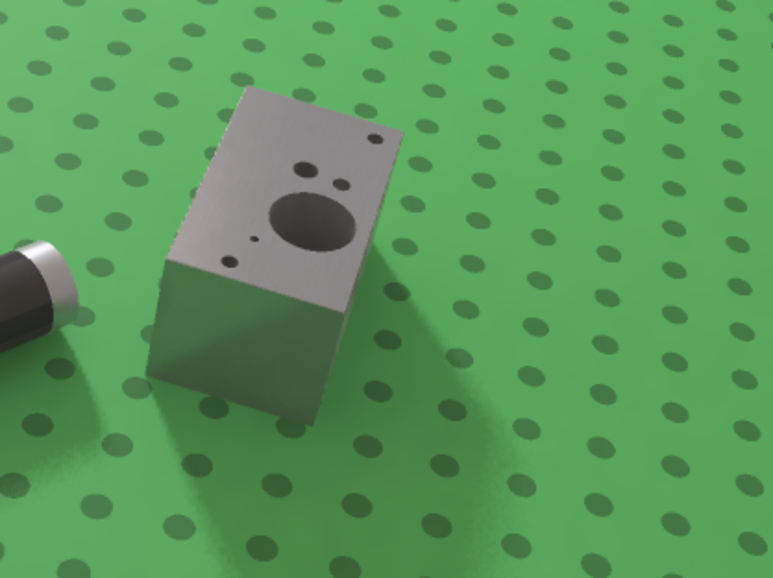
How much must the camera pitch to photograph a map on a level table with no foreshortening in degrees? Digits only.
49
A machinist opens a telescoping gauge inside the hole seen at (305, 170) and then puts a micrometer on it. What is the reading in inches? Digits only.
0.5
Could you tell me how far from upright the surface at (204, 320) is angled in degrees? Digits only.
0
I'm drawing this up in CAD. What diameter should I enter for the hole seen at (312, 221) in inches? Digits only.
1.7
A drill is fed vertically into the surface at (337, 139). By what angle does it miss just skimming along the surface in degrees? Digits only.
90
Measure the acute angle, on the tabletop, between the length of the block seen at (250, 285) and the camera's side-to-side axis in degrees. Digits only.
79
